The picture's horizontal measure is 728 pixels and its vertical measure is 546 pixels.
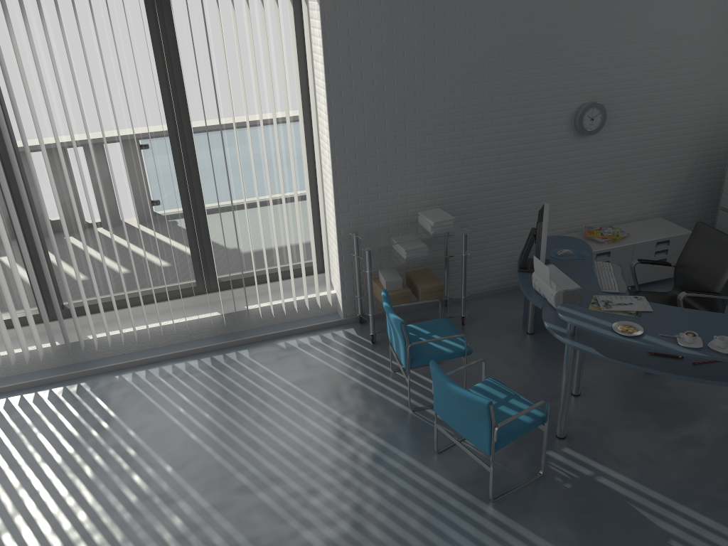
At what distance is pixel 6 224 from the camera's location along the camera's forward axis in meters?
4.87

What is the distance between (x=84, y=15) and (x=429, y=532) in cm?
412

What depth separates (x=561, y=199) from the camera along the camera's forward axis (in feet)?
18.5

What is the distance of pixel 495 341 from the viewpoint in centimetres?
505

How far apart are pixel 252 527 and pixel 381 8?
3.53 meters

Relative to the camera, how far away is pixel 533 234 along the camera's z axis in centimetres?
437

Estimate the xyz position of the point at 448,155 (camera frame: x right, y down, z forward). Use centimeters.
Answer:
(69, -96, 512)

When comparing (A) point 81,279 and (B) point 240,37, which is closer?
(B) point 240,37

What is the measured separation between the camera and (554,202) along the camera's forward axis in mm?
5625

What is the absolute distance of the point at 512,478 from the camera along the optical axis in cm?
369

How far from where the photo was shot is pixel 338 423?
4233 mm

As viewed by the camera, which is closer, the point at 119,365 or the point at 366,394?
the point at 366,394

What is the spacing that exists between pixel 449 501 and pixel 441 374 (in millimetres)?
736

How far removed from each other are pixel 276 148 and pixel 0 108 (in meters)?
2.00

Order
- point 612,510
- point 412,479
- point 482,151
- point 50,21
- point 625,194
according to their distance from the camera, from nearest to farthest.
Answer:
point 612,510 < point 412,479 < point 50,21 < point 482,151 < point 625,194

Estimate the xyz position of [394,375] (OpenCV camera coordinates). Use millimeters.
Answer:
(231, 762, 4706)

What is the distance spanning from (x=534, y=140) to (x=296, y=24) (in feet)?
7.09

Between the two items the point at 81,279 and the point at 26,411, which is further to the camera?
the point at 81,279

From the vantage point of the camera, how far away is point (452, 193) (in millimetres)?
5273

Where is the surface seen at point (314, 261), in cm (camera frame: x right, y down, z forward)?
(-41, -9, 525)

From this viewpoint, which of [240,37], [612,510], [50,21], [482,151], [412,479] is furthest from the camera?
[482,151]

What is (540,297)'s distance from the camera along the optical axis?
4.09m

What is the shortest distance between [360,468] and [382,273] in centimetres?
175
